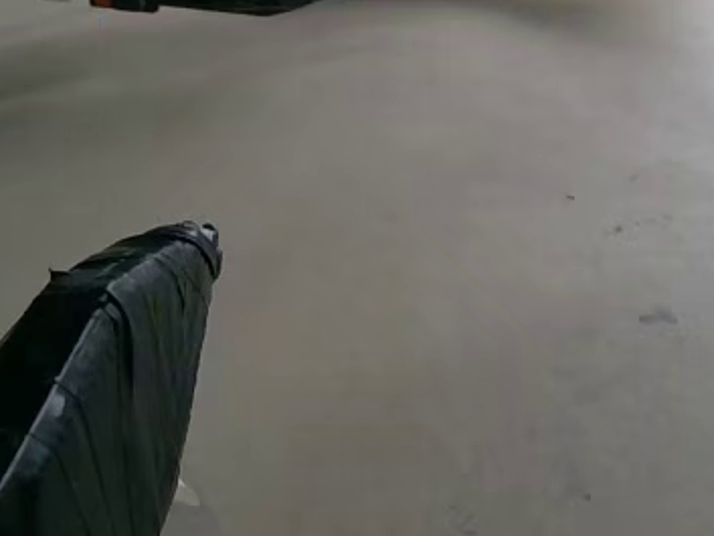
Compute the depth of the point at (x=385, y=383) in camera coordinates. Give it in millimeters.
174 mm.

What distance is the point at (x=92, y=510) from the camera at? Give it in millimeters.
68 mm.

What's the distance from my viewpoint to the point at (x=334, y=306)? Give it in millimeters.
194 mm.

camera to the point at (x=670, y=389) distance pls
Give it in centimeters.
16.5 cm.

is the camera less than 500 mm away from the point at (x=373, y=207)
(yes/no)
Yes.

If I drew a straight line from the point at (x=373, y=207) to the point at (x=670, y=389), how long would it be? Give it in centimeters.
9.5 cm.

